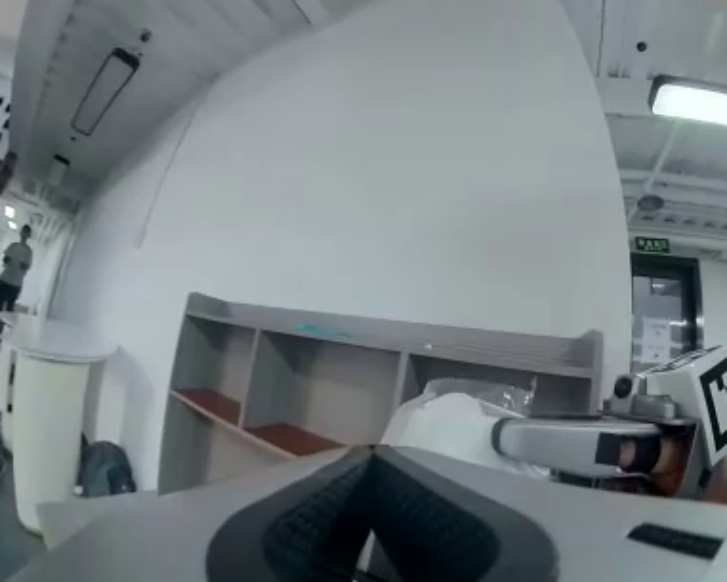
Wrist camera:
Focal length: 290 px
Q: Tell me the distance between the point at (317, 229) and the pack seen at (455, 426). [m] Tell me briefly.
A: Roughly 0.652 meters in a straight line.
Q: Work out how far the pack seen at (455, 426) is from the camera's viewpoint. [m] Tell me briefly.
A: Estimated at 0.170 meters.
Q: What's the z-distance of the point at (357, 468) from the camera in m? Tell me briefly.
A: 0.097 meters.
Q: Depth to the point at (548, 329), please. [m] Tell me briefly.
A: It's roughly 0.440 meters from the lens.
